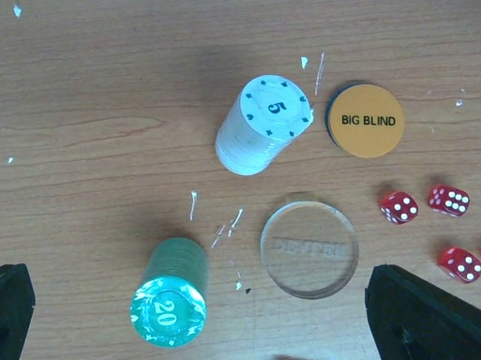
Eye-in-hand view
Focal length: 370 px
If an outpainting tool extended the scene outward past the red die at (456, 261), away from the orange Big Blind disc, which border would grow, right or left?
right
Which of the orange Big Blind disc or the red die at (456, 261) could be photographed in full against the smaller backdrop?
the red die
If a report wrongly lists one of the red die at (456, 261) or the orange Big Blind disc as the larger, which one does it list?
the red die
From the camera's view, to catch the red die at (456, 261) before it topples sideways into the orange Big Blind disc, put the support on its right or left side?
left
If you spun the picture half a turn, which of the red die at (456, 261) or the orange Big Blind disc would sit higher in the frame?
the red die
